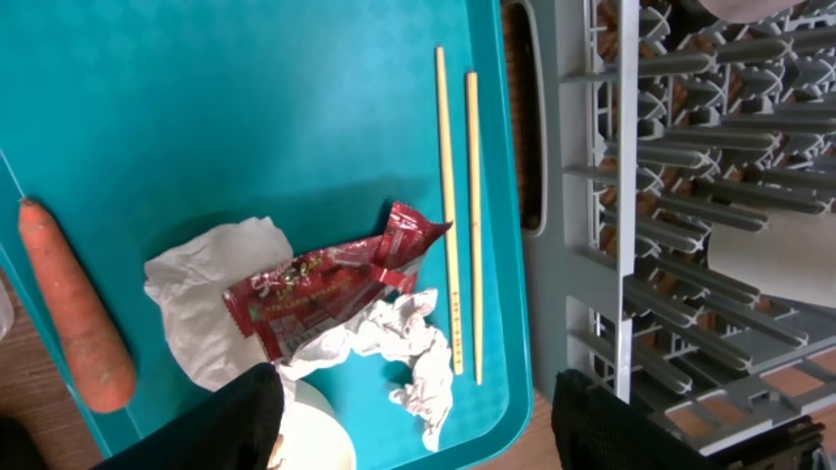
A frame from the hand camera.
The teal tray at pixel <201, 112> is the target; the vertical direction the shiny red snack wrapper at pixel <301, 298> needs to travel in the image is up.
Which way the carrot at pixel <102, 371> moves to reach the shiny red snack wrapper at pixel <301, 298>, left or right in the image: right.
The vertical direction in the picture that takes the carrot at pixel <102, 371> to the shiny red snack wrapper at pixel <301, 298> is up.
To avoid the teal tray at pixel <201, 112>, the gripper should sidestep right.
